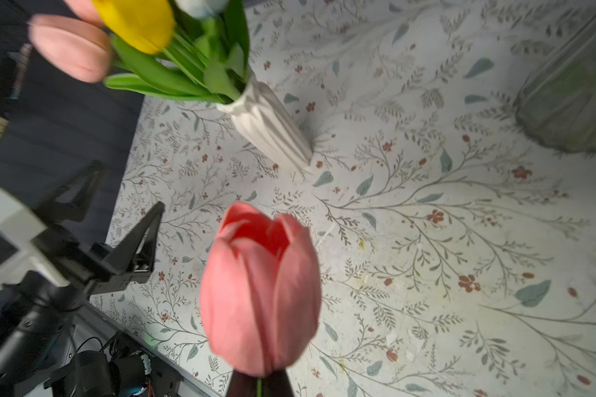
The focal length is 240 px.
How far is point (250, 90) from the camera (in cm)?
24.4
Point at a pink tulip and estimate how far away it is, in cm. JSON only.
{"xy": [253, 343], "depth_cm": 6.9}
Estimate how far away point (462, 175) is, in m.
0.29
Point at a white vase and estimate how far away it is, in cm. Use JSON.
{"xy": [265, 123], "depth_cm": 27.7}
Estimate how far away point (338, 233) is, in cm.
34.9
